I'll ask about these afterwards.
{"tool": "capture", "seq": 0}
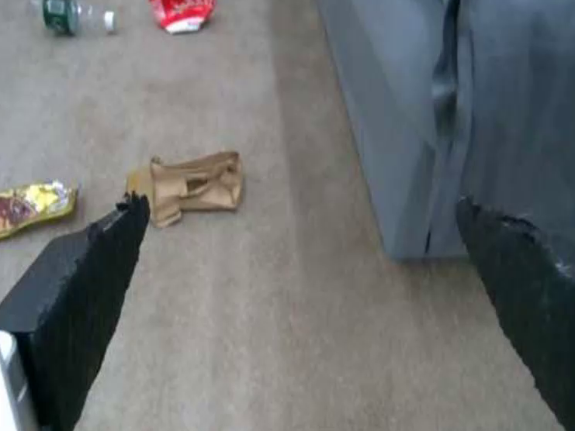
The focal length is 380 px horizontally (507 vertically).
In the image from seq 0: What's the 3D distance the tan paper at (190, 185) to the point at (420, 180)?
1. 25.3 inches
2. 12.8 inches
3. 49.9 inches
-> 2.
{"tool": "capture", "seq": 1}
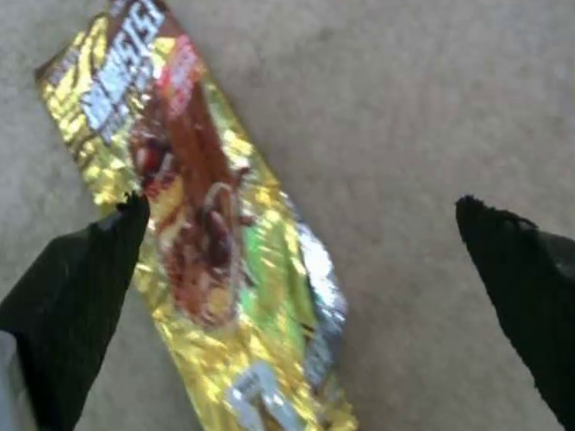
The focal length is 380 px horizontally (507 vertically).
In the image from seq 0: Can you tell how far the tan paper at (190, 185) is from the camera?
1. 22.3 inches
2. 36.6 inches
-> 1.
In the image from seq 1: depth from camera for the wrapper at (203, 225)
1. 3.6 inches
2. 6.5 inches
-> 2.
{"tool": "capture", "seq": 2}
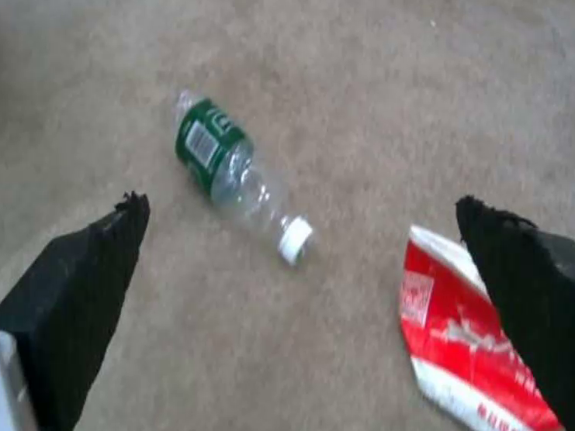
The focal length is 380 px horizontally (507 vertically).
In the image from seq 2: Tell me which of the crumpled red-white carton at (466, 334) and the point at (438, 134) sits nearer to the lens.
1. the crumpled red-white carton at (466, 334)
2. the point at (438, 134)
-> 1.
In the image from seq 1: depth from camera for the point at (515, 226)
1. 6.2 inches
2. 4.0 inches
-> 2.
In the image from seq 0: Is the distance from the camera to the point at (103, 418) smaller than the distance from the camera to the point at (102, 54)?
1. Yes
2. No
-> 1.
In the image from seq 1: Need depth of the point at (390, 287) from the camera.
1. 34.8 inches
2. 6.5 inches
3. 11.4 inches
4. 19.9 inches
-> 2.
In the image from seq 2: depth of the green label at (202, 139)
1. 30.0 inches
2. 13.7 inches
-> 2.
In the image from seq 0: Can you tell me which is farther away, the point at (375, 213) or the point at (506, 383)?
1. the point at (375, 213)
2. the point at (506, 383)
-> 1.
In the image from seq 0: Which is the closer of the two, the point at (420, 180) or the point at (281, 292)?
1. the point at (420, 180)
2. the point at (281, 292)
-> 1.
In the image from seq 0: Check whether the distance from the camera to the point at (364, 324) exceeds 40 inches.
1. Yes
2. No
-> 2.
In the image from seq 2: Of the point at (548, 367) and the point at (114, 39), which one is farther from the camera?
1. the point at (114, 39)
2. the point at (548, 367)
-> 1.
